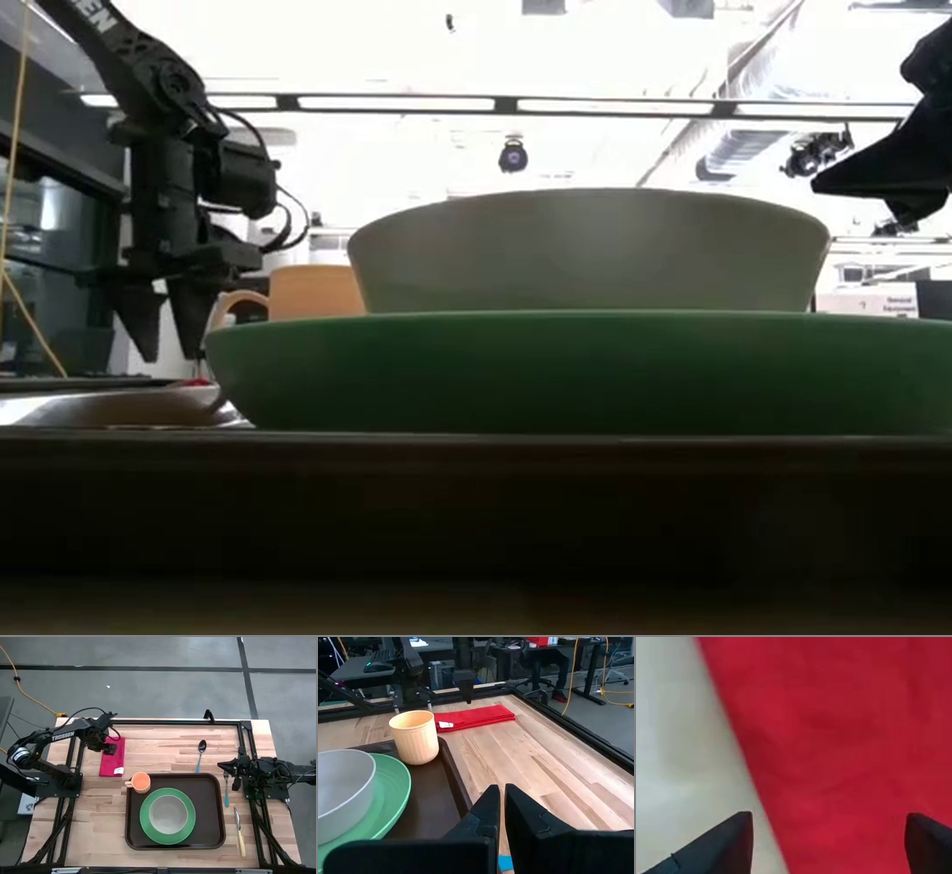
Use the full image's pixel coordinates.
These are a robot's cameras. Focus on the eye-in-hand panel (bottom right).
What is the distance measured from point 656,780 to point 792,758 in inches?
2.15

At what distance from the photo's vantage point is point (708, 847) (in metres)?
0.079

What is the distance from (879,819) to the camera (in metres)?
0.145

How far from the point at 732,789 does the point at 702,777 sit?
0.013 meters

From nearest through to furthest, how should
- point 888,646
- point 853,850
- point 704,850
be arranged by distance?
point 704,850, point 888,646, point 853,850

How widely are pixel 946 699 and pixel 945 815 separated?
0.156ft

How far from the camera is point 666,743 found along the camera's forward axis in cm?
13.9

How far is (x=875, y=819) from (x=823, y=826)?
0.022 metres

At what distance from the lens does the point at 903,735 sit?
0.136 m

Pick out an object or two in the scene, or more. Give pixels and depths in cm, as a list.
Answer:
- napkin [889,733]: 13.6 cm

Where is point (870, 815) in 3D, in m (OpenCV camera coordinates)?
(0.031, 0.024, 0.145)

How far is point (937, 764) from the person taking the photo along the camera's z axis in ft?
0.460

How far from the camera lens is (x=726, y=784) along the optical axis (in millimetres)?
145

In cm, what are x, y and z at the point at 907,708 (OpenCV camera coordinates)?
(4.2, -1.7, 13.4)

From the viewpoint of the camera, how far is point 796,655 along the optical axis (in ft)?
0.416

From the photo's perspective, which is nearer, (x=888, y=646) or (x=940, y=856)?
(x=940, y=856)

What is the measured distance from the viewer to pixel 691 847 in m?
0.080

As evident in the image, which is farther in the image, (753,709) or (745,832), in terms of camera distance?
(753,709)
